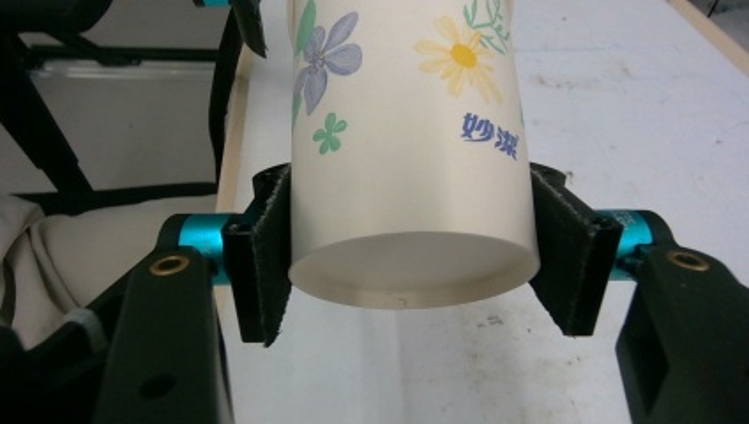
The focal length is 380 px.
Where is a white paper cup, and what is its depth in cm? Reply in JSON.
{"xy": [414, 228], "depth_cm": 7.1}
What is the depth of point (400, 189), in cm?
7.3
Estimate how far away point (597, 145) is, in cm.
32.5
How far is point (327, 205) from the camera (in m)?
0.078
